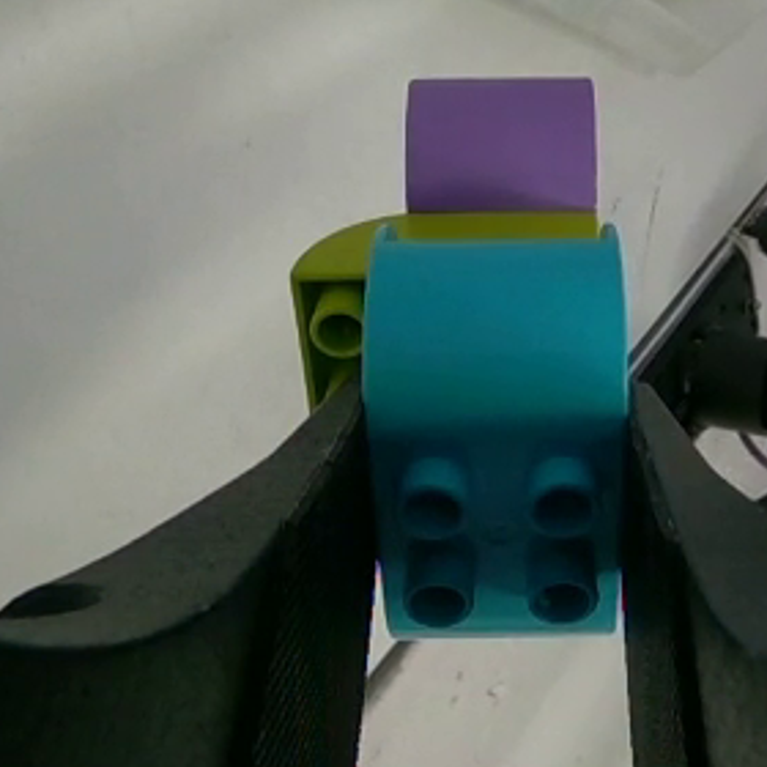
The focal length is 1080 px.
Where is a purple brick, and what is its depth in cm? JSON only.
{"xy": [491, 143], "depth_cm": 17.3}
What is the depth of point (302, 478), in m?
0.103
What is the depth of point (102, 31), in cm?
33.4
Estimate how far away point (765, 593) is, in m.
0.077
